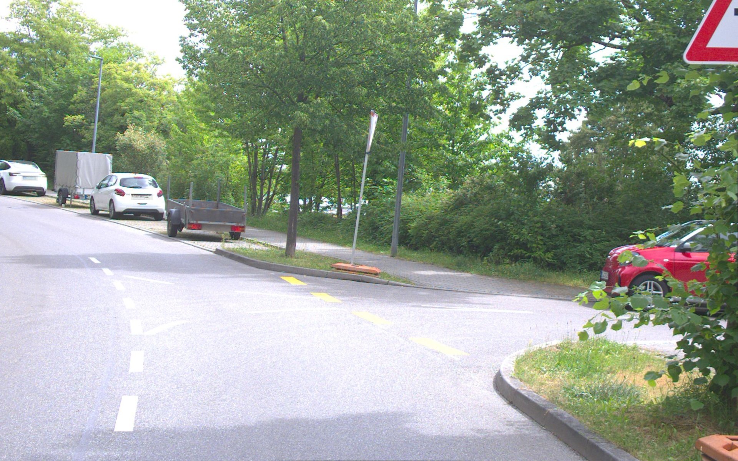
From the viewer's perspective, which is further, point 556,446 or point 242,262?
point 242,262

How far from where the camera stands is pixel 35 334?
14038 mm

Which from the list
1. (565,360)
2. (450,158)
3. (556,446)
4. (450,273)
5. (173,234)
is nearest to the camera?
(556,446)

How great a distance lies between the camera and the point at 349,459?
7.90m

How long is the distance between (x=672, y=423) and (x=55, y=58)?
6185cm

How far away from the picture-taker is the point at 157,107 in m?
59.1

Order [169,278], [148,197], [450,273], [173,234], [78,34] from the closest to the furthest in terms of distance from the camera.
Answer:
[169,278] → [450,273] → [173,234] → [148,197] → [78,34]

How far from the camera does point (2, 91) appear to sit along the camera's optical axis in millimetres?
66895

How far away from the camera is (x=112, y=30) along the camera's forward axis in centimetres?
6895

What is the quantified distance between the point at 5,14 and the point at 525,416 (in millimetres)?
65905

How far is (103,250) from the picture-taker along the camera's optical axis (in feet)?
93.3

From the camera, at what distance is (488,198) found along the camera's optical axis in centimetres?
2961

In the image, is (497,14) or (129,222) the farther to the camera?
(129,222)

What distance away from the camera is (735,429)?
8295 mm

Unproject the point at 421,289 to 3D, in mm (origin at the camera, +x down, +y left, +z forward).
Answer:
(1072, -916, 22170)

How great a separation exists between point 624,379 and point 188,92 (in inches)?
1676

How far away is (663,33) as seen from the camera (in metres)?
28.1

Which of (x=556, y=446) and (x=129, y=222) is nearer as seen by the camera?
(x=556, y=446)

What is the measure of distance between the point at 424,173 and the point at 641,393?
25.7 m

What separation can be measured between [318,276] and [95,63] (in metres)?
41.2

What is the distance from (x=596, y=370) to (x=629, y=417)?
2399 millimetres

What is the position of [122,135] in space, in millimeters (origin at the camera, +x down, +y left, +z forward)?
(-4027, 10933, 59021)

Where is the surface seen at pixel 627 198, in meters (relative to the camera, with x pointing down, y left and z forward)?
(-0.60, -5.71, 28.86)
